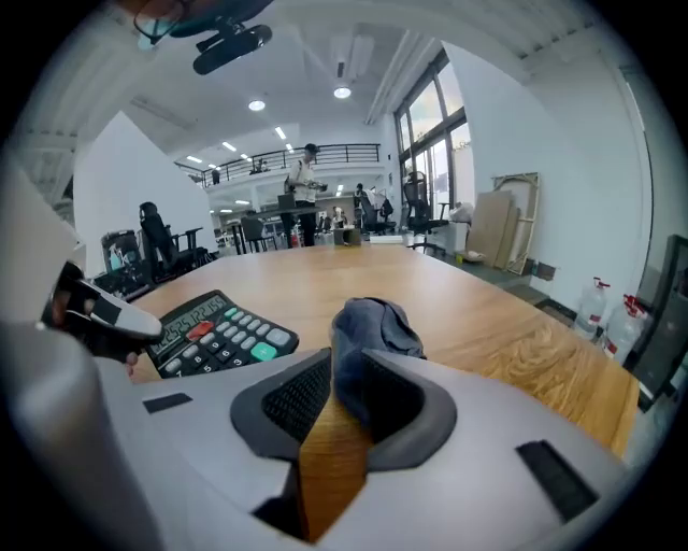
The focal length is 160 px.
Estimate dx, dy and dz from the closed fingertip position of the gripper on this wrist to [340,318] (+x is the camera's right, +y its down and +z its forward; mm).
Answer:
(2, -1, 70)

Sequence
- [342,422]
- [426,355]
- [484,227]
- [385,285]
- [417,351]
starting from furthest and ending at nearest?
[484,227] > [385,285] > [426,355] > [417,351] > [342,422]

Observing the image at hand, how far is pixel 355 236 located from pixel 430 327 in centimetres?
62.6

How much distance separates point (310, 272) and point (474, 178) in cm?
295.1

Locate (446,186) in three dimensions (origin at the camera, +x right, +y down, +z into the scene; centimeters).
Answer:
(220.6, -184.0, 292.8)

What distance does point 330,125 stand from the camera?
474.7cm

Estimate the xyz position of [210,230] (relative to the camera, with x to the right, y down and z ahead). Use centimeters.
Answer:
(-405.8, -123.0, 397.2)

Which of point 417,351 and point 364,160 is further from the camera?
point 364,160

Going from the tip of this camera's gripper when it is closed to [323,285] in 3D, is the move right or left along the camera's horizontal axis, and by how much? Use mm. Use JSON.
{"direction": "left", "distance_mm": 40}

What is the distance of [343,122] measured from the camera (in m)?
4.731

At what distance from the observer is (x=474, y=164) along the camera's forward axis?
181.8 centimetres

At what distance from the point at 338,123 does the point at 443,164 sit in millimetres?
4370

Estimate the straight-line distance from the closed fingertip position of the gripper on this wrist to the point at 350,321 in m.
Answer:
0.053

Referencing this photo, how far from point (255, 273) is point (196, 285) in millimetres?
205

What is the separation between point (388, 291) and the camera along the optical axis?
0.301 meters

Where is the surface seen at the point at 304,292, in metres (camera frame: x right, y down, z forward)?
(-0.081, 0.042, 0.321)

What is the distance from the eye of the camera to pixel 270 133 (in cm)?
454.1

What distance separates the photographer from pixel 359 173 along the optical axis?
5.292m

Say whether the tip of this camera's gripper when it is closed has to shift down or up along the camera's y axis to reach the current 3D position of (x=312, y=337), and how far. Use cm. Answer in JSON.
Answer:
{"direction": "down", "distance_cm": 2.9}

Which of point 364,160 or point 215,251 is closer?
point 215,251

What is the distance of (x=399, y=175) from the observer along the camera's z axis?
4.680 metres

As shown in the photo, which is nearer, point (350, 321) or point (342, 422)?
point (342, 422)

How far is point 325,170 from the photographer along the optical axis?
5192 mm

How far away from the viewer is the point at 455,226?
1984 millimetres

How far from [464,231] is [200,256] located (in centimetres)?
360.0

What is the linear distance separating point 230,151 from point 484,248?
26.417 ft

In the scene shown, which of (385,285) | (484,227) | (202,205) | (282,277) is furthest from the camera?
(202,205)
